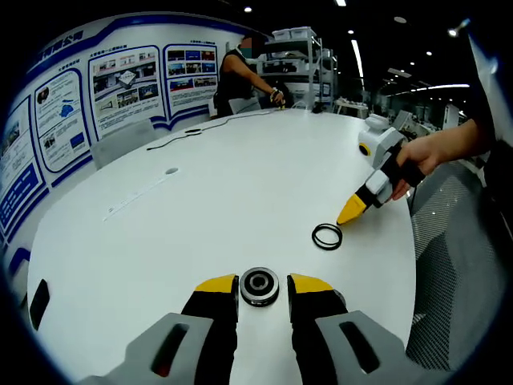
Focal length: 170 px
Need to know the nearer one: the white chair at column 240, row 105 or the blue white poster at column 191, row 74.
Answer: the white chair
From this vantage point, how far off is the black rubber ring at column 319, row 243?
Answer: ~22.4 cm
